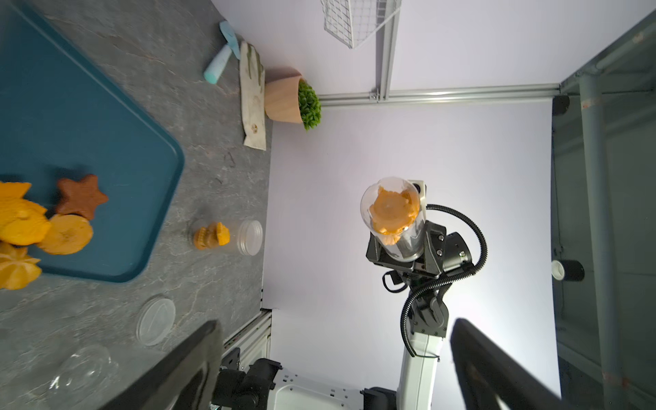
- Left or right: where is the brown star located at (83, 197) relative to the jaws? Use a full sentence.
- To bring the tool in line with the brown star located at (83, 197), nudge it left.
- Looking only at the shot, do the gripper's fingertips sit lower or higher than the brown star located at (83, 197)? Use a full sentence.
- The gripper's fingertips are lower in the shot.
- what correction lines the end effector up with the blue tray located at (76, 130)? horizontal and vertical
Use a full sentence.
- For the TCP to aim directly at the blue tray located at (76, 130), the required in-plane correction is 29.0 centimeters to the left and 3.8 centimeters up.
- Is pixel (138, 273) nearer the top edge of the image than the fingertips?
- Yes.
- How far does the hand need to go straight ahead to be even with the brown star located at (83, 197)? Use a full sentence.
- The forward distance from the fingertips along the gripper's pointing direction to the brown star located at (83, 197) is 16.8 centimeters.
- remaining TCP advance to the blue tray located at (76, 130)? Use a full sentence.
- Along the tool axis, the blue tray located at (76, 130) sits beyond the tool tip by 20.7 centimeters.
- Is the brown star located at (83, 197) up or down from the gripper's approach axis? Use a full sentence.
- In the gripper's frame, pointing straight at the brown star located at (83, 197) requires the gripper to move down.
